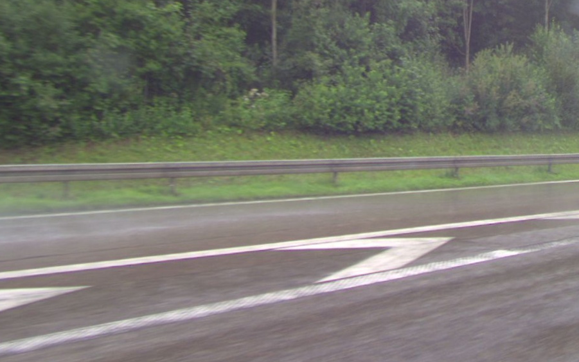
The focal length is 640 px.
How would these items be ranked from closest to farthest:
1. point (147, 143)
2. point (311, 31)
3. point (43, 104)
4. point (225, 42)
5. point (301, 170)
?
1. point (301, 170)
2. point (43, 104)
3. point (147, 143)
4. point (225, 42)
5. point (311, 31)

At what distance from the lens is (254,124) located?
20.0 metres

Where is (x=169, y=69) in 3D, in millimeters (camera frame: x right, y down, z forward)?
(-3556, -3258, 19656)

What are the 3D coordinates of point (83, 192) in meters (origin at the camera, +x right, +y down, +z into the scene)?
(-3.95, 0.19, 13.18)

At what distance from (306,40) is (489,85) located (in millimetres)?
7305

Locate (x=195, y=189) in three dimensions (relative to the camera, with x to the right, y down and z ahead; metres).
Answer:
(-2.00, 0.16, 14.35)

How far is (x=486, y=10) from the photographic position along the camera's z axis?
37.9 meters

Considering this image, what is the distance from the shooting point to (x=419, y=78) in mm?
23156

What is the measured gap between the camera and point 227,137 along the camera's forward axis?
19436 millimetres

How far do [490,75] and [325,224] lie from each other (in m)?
16.3

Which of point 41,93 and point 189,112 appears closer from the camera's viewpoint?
point 41,93

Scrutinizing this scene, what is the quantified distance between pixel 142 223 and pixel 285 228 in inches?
83.3

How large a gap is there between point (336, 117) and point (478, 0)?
2212cm

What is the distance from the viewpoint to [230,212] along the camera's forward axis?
11131 mm

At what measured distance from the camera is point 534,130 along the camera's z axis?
25.7 m

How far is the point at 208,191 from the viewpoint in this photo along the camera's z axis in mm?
14196

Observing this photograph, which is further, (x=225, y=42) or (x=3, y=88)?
(x=225, y=42)

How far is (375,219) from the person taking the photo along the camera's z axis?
405 inches

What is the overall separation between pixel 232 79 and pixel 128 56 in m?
3.34

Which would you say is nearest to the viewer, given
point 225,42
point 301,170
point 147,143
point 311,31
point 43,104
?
point 301,170

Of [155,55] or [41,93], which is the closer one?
[41,93]

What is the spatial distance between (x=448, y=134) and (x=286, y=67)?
6.65 m

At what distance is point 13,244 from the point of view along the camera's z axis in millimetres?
8823
